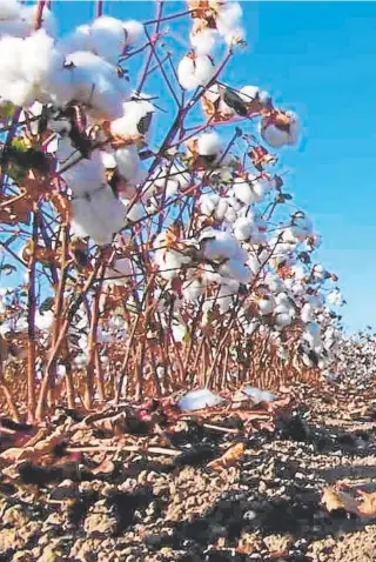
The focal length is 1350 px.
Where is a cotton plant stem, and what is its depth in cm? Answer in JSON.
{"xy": [32, 325], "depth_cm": 214.7}
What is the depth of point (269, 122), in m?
1.992
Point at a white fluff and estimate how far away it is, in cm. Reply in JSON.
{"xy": [195, 72], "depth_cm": 212.2}
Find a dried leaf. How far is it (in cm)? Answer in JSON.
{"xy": [228, 457], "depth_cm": 195.4}
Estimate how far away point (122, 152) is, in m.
1.731
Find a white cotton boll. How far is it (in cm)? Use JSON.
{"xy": [40, 57], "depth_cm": 148.1}
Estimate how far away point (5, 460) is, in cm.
186.4
